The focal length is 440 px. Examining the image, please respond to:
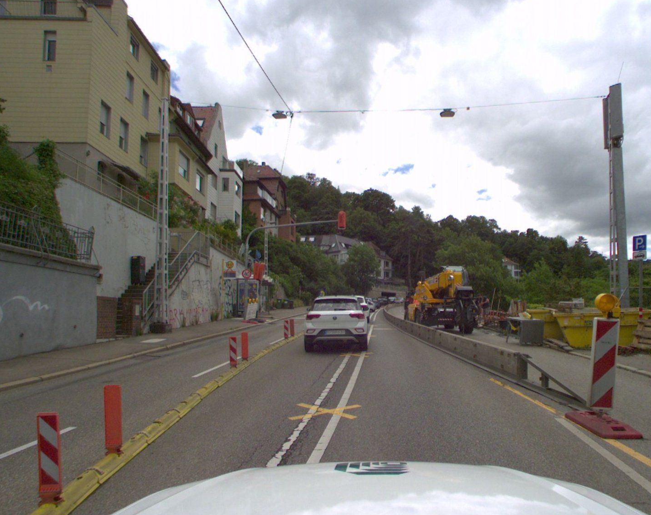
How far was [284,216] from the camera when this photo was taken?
79392 mm

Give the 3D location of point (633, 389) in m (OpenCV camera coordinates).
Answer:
(5.00, 2.10, 6.58)

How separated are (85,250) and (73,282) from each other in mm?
3924

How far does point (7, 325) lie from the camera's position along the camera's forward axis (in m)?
11.0

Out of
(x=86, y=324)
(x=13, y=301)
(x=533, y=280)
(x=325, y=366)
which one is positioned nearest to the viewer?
(x=325, y=366)

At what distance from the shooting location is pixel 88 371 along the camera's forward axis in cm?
1008

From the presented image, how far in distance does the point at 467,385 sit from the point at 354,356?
13.2ft

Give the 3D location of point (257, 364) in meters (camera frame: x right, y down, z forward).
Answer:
(-1.51, 2.43, 10.13)

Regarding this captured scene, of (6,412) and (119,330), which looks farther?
(119,330)

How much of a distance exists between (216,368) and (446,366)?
4.93 meters

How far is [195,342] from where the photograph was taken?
1599 centimetres

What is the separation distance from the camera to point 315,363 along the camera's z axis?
394 inches

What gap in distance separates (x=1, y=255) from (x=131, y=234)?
9.60 m

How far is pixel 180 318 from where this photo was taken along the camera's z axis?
2074 cm

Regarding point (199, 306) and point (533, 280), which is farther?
point (533, 280)

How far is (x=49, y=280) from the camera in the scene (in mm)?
12422

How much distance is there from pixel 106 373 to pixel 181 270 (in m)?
11.8

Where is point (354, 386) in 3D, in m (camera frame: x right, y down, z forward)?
(0.52, 2.15, 7.31)

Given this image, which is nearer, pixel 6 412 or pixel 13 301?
pixel 6 412

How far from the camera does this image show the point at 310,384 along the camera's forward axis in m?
7.62

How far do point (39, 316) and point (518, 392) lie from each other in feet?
38.4

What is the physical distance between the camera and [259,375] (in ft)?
28.9

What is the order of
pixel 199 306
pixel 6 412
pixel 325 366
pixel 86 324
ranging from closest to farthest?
pixel 6 412 → pixel 325 366 → pixel 86 324 → pixel 199 306
